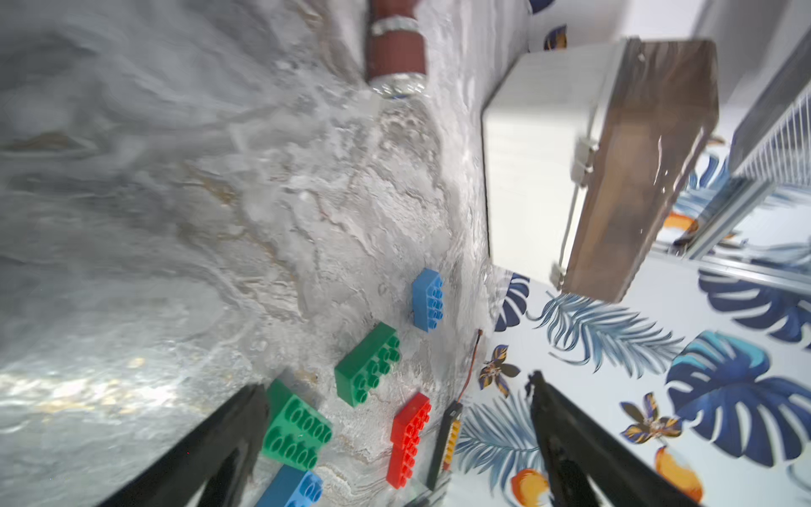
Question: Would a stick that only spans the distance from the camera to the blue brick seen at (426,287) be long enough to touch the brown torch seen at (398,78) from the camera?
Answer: yes

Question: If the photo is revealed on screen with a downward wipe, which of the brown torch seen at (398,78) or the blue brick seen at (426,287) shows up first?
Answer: the brown torch

